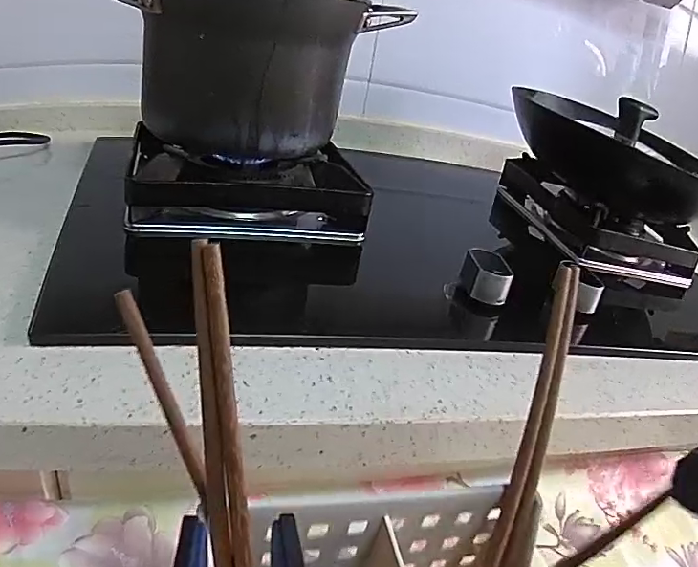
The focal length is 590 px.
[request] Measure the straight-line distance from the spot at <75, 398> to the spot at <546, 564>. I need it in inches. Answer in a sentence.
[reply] The direct distance between the spot at <75, 398> and the spot at <546, 564> works out to 13.7 inches.
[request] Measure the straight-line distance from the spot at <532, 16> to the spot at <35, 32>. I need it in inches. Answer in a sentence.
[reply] The direct distance between the spot at <532, 16> and the spot at <35, 32> works out to 29.1 inches.
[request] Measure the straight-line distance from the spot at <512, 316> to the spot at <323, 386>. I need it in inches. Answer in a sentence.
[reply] The direct distance between the spot at <512, 316> and the spot at <323, 386> works out to 8.1 inches.
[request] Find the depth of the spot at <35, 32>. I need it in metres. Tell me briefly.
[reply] The spot at <35, 32> sits 0.682 metres from the camera.
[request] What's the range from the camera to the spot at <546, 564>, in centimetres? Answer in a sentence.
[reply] From the lens, the spot at <546, 564> is about 38.7 centimetres away.
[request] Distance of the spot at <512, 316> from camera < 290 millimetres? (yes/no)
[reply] no
